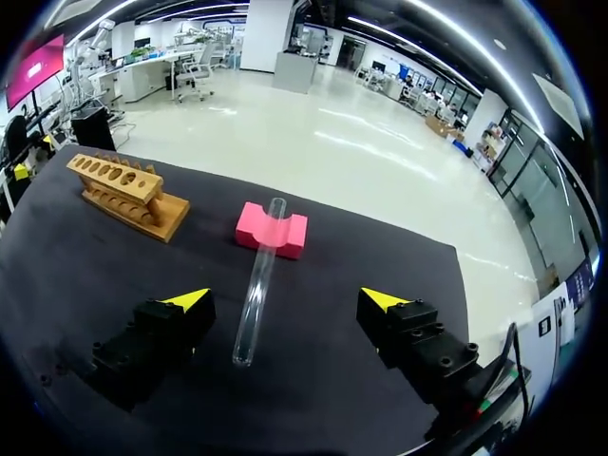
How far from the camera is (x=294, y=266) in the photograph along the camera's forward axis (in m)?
0.245

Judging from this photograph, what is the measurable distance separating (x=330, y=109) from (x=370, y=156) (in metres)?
1.269

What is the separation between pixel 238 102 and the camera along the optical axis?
2.409 meters

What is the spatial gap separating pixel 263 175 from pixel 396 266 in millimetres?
1391

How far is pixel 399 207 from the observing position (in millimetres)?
1669

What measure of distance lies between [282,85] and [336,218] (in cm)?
362.6

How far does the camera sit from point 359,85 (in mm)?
4507

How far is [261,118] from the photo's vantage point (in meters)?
2.173

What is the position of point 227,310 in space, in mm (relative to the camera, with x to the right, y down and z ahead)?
(-69, 97, 195)

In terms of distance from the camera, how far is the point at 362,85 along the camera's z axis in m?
4.551

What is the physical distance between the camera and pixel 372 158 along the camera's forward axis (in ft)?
6.935

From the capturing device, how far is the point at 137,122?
1767mm

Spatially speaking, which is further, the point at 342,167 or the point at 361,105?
the point at 361,105

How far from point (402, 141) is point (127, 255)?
11.737 ft

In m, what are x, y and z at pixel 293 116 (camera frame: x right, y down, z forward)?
(0.020, -1.361, 2.365)

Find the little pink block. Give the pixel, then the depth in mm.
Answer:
[275,234], 241 mm

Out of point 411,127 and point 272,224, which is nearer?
point 272,224

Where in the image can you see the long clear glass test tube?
(258, 285)
